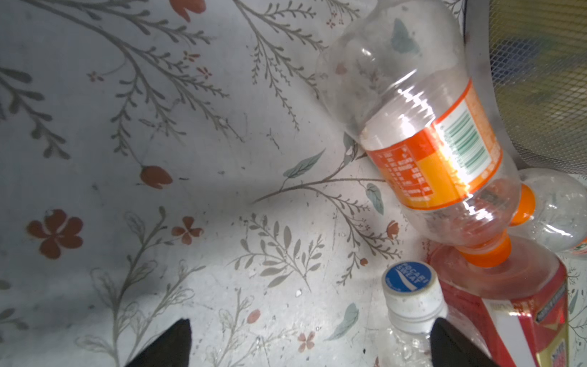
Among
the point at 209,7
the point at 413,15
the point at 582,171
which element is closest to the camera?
the point at 413,15

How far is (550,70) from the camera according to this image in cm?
14.4

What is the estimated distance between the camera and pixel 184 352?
92 mm

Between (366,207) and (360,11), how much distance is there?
112mm

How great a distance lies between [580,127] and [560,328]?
120 mm

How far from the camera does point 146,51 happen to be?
0.109 metres

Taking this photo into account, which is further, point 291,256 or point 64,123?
point 291,256

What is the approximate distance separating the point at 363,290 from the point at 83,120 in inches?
6.58

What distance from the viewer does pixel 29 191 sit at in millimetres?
98

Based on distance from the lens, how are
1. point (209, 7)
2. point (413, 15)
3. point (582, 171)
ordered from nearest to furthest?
point (413, 15) → point (209, 7) → point (582, 171)

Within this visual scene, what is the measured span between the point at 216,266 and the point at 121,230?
0.043 meters

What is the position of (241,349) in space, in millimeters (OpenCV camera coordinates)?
(-28, 84, 129)

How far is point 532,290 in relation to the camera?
0.122 m

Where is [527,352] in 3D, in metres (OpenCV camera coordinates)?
(0.134, 0.090, 0.125)

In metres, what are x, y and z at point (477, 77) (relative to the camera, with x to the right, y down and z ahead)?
(0.143, -0.076, 0.181)

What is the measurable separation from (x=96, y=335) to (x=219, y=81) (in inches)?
4.61

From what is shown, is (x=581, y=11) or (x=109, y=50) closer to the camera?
(x=109, y=50)

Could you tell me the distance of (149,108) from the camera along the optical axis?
0.363 feet

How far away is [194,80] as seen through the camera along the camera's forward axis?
0.382ft

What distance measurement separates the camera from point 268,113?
129 mm

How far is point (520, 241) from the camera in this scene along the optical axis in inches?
5.97

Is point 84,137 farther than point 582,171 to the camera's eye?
No

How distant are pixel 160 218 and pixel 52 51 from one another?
69mm
